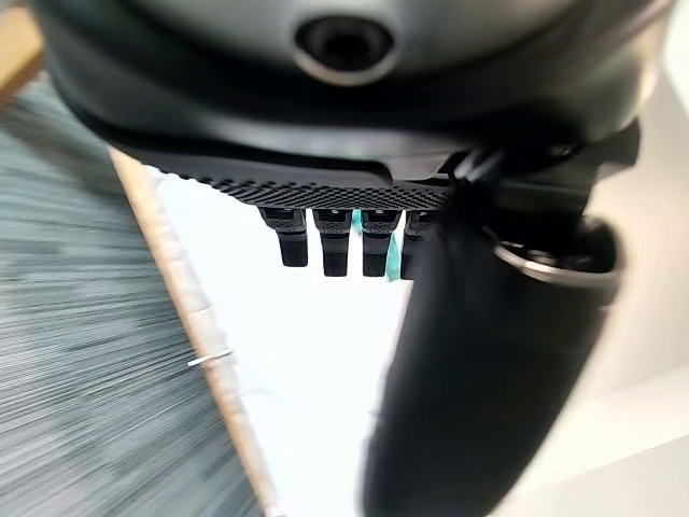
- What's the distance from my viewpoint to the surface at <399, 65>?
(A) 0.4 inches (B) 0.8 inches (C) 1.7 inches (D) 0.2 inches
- (C)
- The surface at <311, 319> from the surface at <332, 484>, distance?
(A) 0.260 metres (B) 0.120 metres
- (A)
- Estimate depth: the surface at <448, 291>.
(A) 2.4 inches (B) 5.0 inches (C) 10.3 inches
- (A)
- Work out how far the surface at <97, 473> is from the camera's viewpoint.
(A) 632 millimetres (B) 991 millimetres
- (A)
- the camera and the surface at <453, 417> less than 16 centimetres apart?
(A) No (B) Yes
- (B)
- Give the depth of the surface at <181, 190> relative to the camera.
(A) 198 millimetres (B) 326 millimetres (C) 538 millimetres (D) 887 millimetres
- (C)
